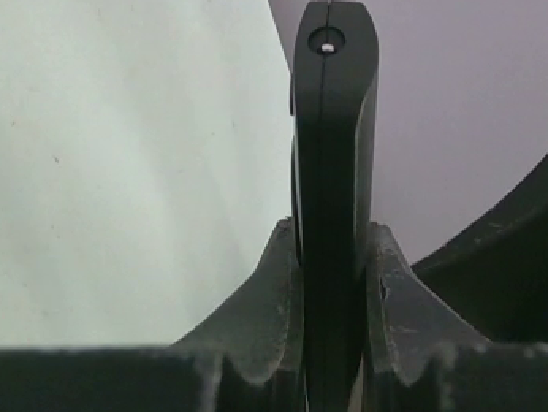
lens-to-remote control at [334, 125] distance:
91 mm.
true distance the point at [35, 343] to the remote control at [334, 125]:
300 mm.
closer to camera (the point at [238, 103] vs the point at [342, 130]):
The point at [342, 130].
